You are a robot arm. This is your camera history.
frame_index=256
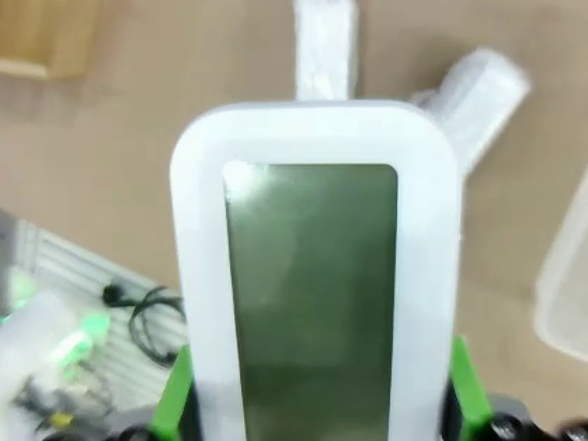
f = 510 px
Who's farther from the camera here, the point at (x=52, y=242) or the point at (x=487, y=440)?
point at (x=52, y=242)
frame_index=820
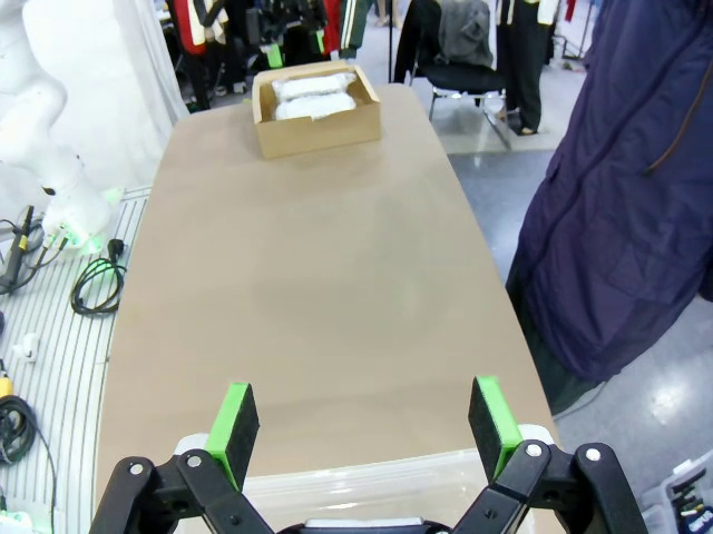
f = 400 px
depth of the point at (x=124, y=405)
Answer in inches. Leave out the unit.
18.8
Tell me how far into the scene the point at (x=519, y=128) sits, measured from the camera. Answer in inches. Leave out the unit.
91.8
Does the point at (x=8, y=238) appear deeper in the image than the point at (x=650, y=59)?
yes
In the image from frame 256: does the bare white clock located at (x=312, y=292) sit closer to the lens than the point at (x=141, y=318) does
yes
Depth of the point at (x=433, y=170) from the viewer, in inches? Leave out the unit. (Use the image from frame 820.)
28.7
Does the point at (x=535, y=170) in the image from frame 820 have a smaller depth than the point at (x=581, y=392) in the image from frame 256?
no
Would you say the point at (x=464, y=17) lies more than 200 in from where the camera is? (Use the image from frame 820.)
no
